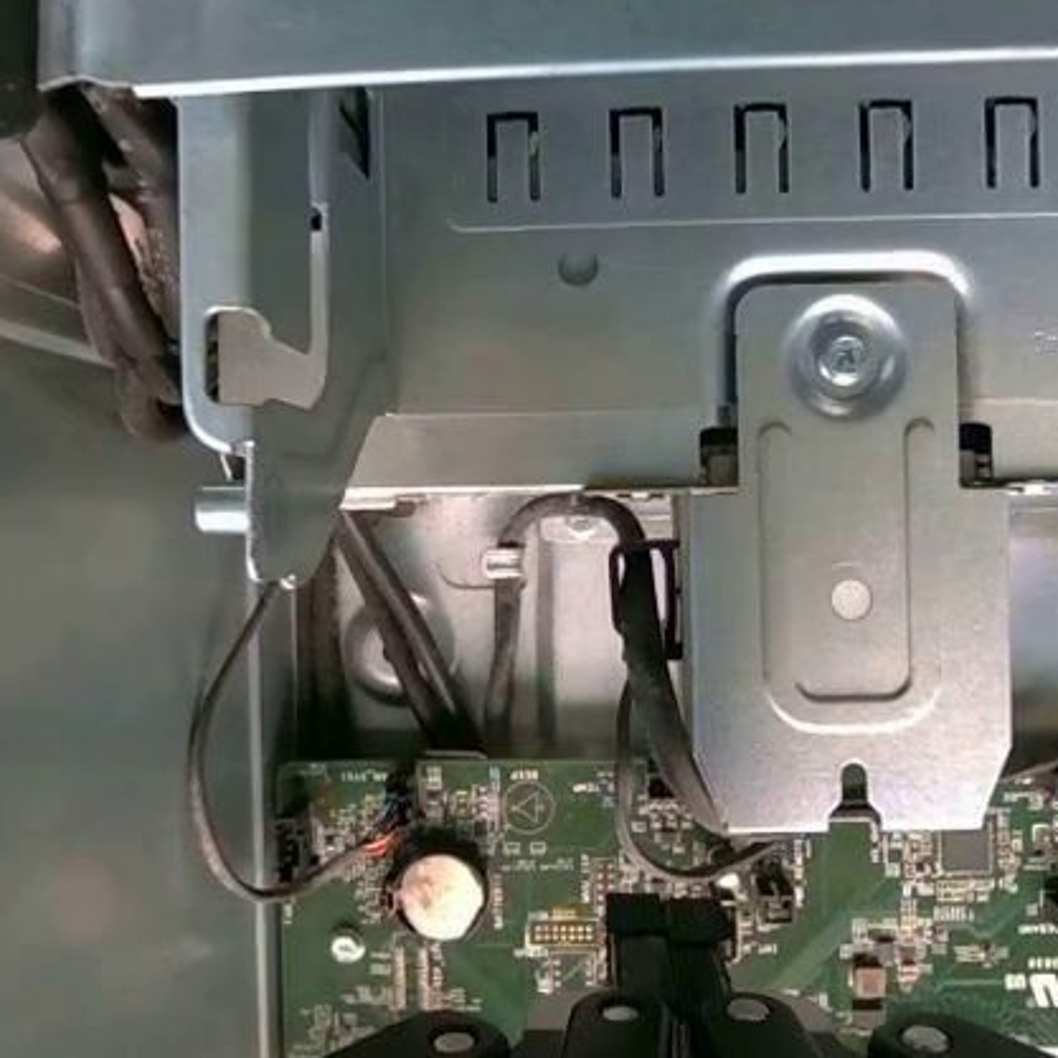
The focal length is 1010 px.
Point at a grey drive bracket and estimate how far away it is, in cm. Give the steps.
Location: (846, 579)
Edges: (839, 281), (849, 763)
Size in the image = sqrt((849 - 839)**2 + (763 - 281)**2) = 482 px
Actual size ~ 7.3 cm
Depth = focal length * actual size / size in the image = 1010 * 7.3 / 482 = 15.3 cm
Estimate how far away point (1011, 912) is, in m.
0.232
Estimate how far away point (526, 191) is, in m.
0.153
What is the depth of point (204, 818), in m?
0.194
